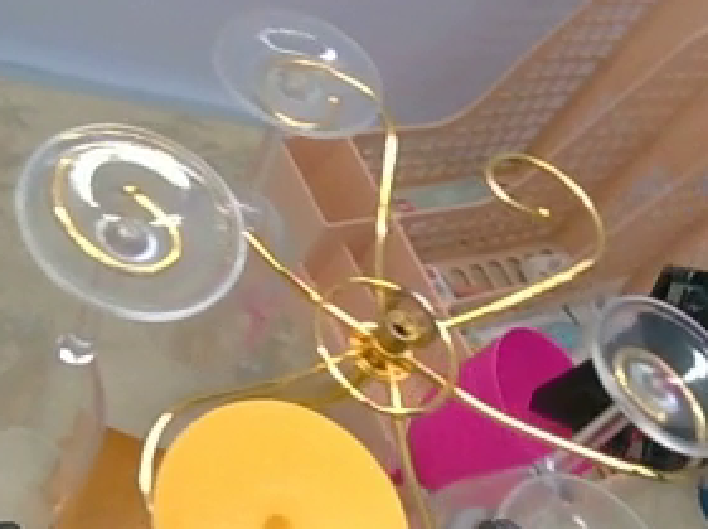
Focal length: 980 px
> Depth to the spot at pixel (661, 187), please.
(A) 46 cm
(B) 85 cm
(B)
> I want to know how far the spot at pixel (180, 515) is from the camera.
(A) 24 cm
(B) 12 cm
(A)
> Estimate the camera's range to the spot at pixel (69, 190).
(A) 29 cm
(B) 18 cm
(A)
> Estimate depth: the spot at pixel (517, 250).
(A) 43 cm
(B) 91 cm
(B)
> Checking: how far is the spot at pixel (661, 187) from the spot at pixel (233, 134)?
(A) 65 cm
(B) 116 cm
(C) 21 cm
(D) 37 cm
(D)
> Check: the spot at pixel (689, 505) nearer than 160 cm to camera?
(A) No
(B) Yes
(B)
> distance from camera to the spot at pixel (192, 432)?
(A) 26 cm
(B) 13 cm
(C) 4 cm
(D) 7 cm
(A)
